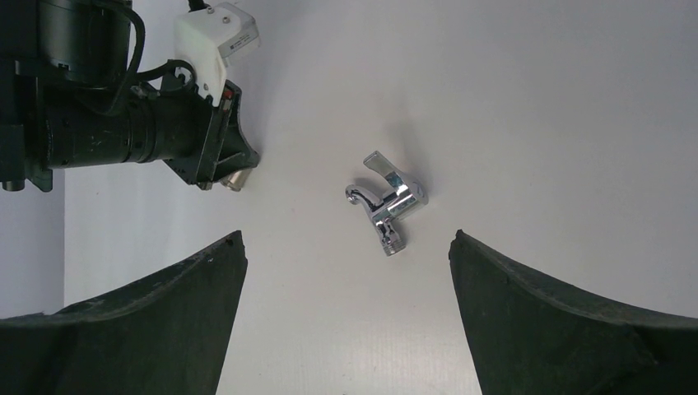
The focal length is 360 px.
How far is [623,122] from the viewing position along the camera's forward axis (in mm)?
251

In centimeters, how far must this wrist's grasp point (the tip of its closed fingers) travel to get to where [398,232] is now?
18.6

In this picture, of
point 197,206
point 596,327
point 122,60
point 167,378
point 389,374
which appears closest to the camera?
point 596,327

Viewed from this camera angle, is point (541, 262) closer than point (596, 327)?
No

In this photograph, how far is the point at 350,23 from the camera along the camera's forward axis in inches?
14.25

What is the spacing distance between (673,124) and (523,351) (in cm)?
24.8

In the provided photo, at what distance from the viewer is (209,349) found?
0.108 meters

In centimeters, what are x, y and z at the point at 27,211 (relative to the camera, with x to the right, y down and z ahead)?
(-59.8, 2.6, 64.8)

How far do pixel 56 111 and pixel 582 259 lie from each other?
36.8 centimetres

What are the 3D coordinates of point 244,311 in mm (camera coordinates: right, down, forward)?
(-127, 135, 420)

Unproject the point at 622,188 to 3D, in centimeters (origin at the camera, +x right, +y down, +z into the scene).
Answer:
(19.3, -0.6, 25.0)

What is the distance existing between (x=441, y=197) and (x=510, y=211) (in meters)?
0.057

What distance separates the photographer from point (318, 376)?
14.48 inches

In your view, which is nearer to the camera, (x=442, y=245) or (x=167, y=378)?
(x=167, y=378)

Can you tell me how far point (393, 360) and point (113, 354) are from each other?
303mm

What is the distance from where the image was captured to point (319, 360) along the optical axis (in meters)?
0.368

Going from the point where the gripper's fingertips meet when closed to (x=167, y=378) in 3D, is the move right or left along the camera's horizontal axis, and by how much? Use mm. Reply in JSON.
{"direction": "left", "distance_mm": 43}

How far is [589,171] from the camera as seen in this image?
0.259 metres

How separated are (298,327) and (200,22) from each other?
0.302 m

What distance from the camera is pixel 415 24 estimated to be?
328 millimetres

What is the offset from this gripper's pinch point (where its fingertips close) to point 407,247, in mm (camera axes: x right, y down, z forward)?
(53, 28, 176)

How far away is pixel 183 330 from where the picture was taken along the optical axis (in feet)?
0.299

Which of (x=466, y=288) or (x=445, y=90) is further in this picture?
(x=445, y=90)

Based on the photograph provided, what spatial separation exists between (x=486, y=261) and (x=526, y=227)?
195 millimetres

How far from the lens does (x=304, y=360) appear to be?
14.84 inches

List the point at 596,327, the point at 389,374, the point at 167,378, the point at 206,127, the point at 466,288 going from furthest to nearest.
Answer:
the point at 389,374
the point at 206,127
the point at 466,288
the point at 167,378
the point at 596,327

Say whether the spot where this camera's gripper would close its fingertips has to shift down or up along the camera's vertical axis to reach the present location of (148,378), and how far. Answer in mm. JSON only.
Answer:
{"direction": "down", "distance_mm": 22}
